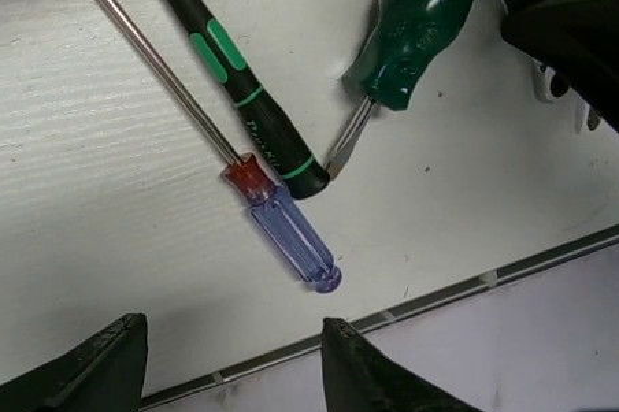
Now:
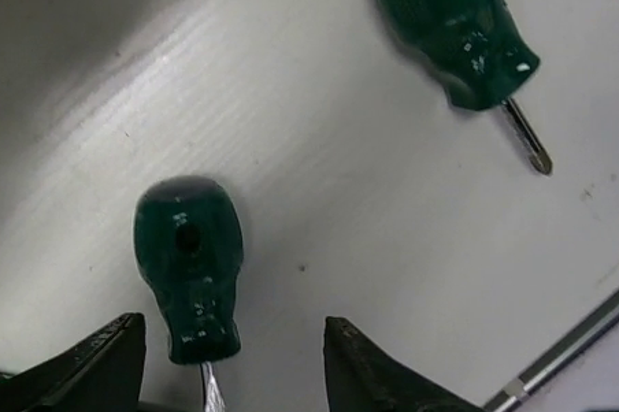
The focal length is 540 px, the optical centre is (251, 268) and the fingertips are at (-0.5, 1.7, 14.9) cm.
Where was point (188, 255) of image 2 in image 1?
[448, 1]
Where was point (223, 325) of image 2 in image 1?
[407, 86]
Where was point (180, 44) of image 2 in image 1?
out of view
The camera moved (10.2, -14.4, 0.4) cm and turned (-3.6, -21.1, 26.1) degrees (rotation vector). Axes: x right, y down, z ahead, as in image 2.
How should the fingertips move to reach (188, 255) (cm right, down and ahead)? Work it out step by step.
Same point in image 1: (448, 1)
Lens distortion: small
Without the rotation = (448, 1) rotated by (3.6, 21.1, -26.1) degrees = (530, -223)
Parallax in y = -223 - 255 = -478 px
Pixels from centre = -223 - 268 = -491 px
Depth = (focal length × move down - pixels from centre × move ahead) / parallax = (540 × (-14.4) - (-491) × 0.4) / (-478) = (-7776 - (-196.4)) / (-478) = -7579.6 / (-478) = 15.9 cm
Right of the camera = (x - centre x) × depth / focal length = (188 - 251) × 15.9 / 540 = -1.9 cm
Down from the camera = (y - centre y) × depth / focal length = (255 - 268) × 15.9 / 540 = -0.4 cm
From the fingertips = (right, down, depth) - fingertips = (-1.9, -0.4, 15.9) - (-0.5, 1.7, 14.9) = (-1.4, -2.1, 1.0) cm
Is that point where the fingertips would close? no
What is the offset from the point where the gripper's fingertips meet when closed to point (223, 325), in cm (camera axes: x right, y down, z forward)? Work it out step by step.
Same point in image 1: (407, 86)
Lens distortion: small
Without the rotation = (407, 86) rotated by (3.6, 21.1, -26.1) degrees = (526, -97)
Parallax in y = -97 - 325 = -422 px
Pixels from centre = -97 - 268 = -365 px
Depth = (focal length × move down - pixels from centre × move ahead) / parallax = (540 × (-14.4) - (-365) × 0.4) / (-422) = (-7776 - (-146)) / (-422) = -7630 / (-422) = 18.1 cm
Right of the camera = (x - centre x) × depth / focal length = (223 - 251) × 18.1 / 540 = -0.9 cm
Down from the camera = (y - centre y) × depth / focal length = (325 - 268) × 18.1 / 540 = 1.9 cm
From the fingertips = (right, down, depth) - fingertips = (-0.9, 1.9, 18.1) - (-0.5, 1.7, 14.9) = (-0.4, 0.2, 3.2) cm
Is that point where the fingertips would close? no
